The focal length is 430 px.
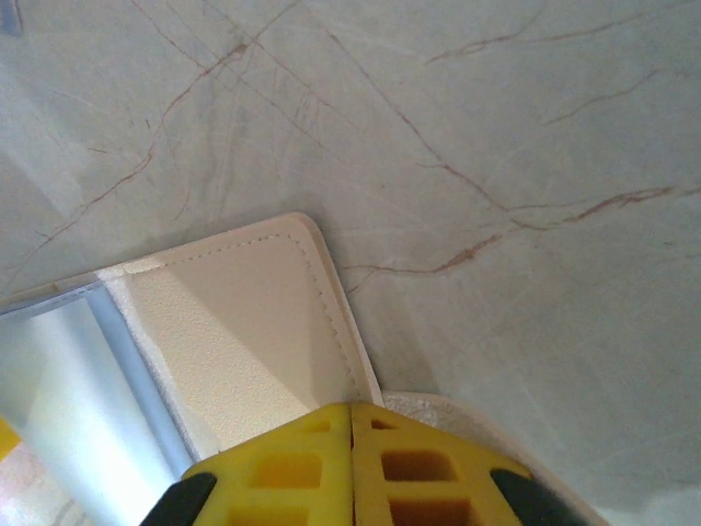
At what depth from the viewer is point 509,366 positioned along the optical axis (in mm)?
75

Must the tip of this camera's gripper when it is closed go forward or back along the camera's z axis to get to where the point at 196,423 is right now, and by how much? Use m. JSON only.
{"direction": "forward", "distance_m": 0.029}

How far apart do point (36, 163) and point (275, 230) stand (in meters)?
0.08

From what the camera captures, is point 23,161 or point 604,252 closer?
point 604,252

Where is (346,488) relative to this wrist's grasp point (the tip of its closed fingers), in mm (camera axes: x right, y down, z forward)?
(-1, -4, -33)

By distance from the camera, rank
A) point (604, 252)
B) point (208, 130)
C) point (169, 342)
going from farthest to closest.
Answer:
point (169, 342) → point (208, 130) → point (604, 252)

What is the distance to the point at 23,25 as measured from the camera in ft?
0.33

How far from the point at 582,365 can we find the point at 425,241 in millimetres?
32

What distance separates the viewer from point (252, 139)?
8.3cm

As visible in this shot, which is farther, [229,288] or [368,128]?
[229,288]

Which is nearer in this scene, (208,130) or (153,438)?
(208,130)

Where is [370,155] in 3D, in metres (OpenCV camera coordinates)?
(0.004, -0.018, 0.073)

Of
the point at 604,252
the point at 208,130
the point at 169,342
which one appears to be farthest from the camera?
the point at 169,342

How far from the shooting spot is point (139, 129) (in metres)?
0.10

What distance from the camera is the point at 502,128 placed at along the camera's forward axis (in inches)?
2.43

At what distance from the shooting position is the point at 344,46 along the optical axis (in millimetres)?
68

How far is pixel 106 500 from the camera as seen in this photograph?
154 millimetres

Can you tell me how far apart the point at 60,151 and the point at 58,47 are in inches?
1.04

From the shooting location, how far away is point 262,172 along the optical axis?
8.4cm

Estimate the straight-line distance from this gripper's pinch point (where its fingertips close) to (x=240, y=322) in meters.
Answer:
0.03

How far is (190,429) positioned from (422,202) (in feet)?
0.32

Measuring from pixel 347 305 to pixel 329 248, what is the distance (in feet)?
0.04

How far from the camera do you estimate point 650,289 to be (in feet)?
0.20

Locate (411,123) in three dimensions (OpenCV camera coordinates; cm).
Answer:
(1.0, -2.2, 6.8)

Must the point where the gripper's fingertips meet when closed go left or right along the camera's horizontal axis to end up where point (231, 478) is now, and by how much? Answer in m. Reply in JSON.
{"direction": "left", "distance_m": 0.018}

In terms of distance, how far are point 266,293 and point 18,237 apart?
0.10 m

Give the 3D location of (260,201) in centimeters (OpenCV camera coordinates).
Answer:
(-1.7, -1.3, 8.7)
